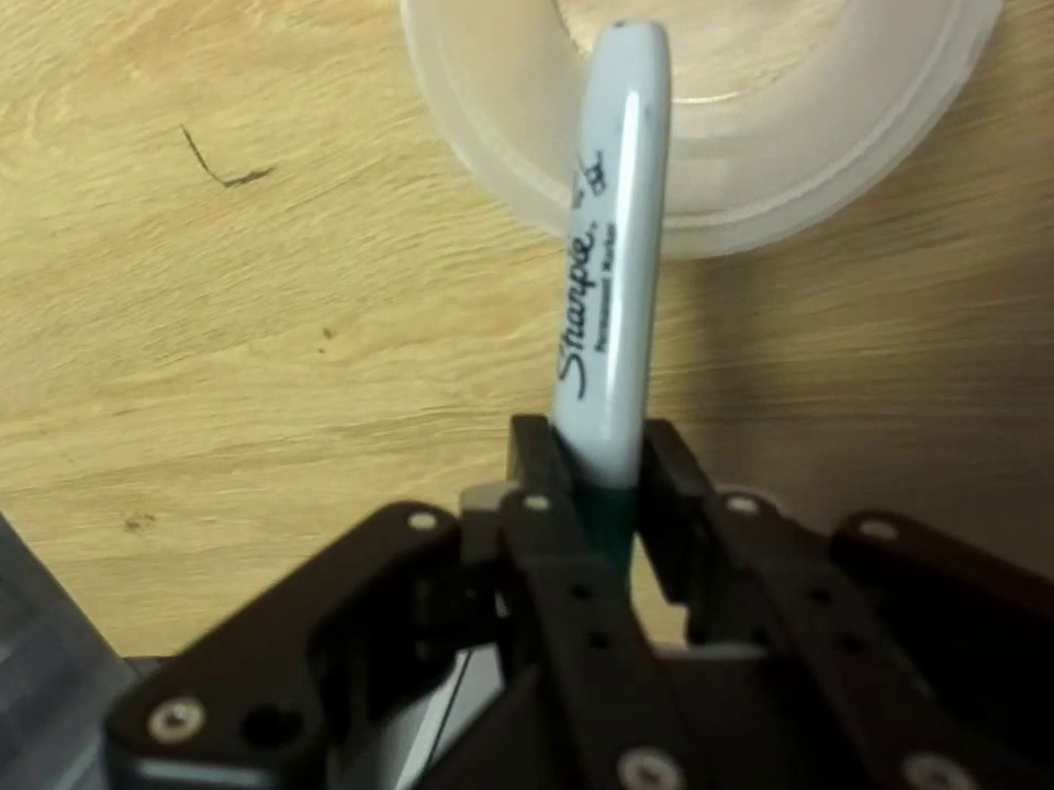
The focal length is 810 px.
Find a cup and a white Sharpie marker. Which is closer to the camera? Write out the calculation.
Cup: at (776, 203), depth: about 18.5 cm
White Sharpie marker: at (621, 252), depth: about 14.3 cm
Depths: 14.3 < 18.5
Closer to the camera: white Sharpie marker
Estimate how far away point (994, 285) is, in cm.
24.7
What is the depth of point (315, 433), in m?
0.385
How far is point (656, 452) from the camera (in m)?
0.151
